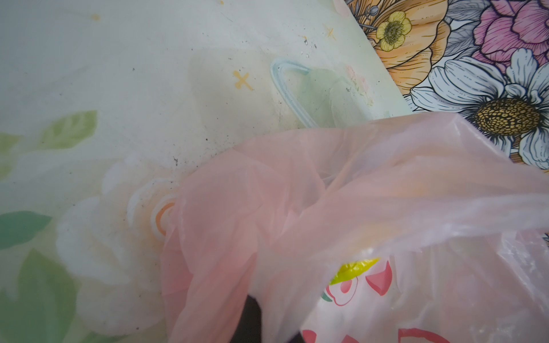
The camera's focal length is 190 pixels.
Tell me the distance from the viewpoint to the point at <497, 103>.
Somewhere near 38.1 centimetres.
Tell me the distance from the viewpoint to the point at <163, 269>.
Somewhere near 12.0 centimetres.
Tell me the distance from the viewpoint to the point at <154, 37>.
Somewhere near 15.0 centimetres.
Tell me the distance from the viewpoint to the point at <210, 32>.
Somewhere near 18.1 centimetres.
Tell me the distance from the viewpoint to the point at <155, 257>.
Somewhere near 11.9 centimetres.
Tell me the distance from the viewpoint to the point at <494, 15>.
Somewhere near 30.7 centimetres.
